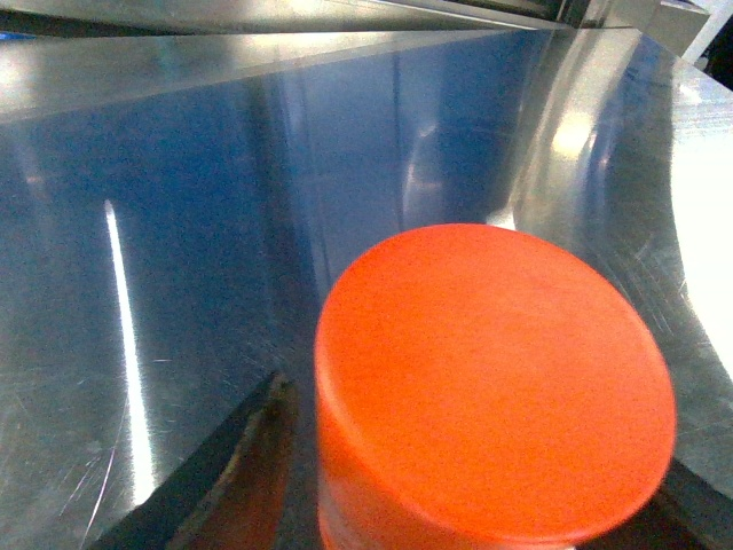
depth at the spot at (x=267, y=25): 37 centimeters.
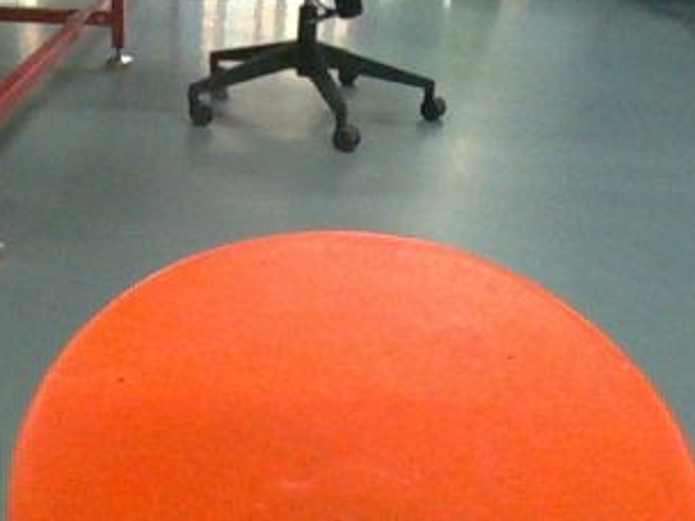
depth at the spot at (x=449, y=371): 7 centimeters.
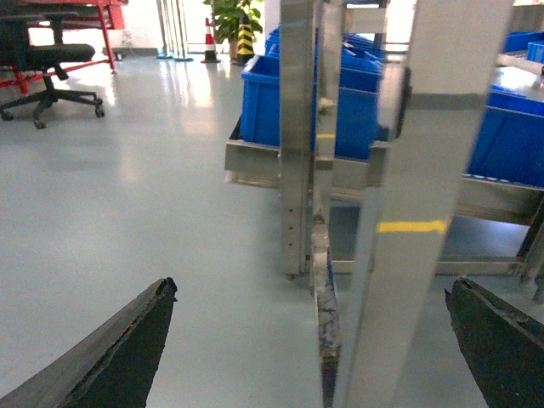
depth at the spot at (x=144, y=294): 9 centimeters.
